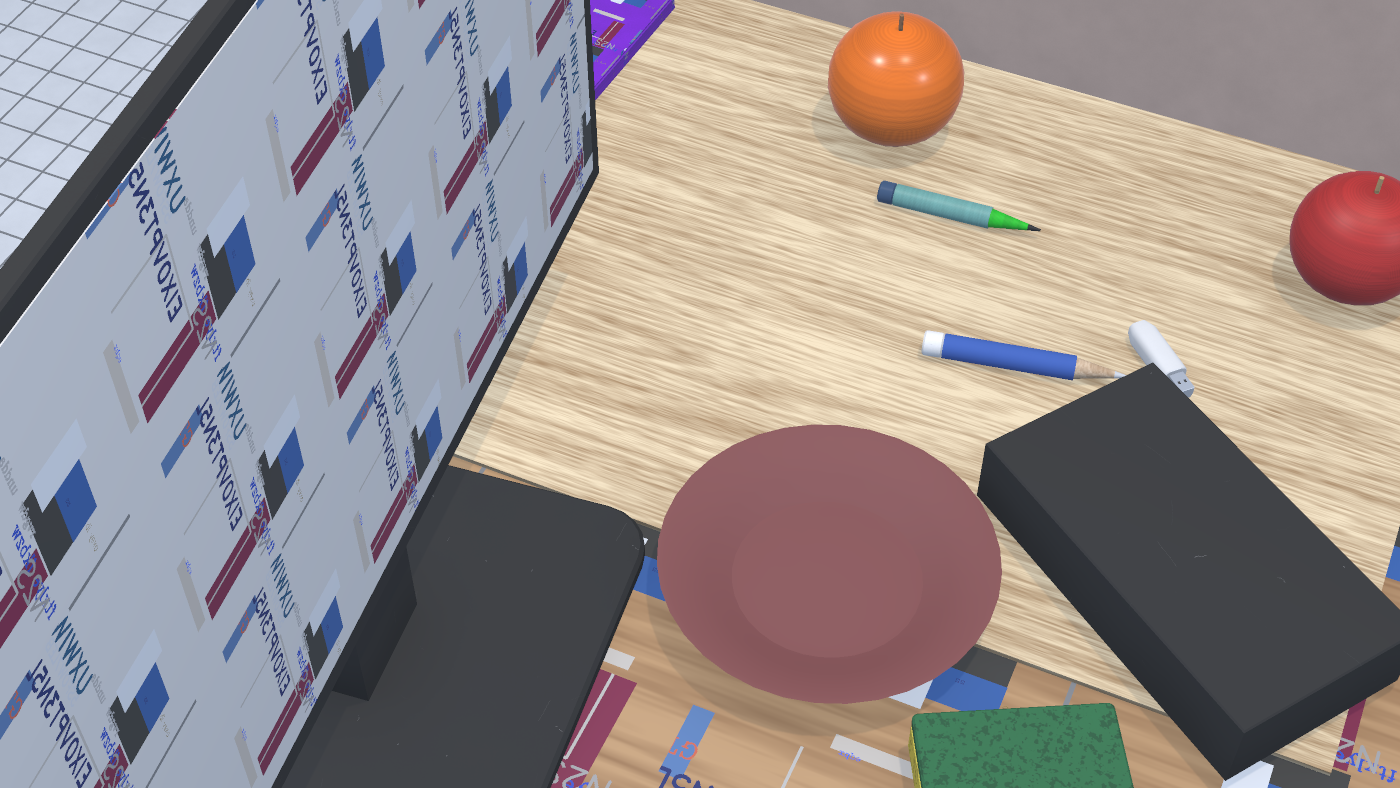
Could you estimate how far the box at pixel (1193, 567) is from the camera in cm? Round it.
89 cm
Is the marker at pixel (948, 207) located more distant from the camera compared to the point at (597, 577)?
yes
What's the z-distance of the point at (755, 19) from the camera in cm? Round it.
121 cm
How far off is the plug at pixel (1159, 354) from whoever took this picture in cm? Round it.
101 cm
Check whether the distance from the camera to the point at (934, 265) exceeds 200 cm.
no
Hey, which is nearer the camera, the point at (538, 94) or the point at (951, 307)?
the point at (538, 94)
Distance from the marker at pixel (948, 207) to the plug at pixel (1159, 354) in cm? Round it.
15 cm
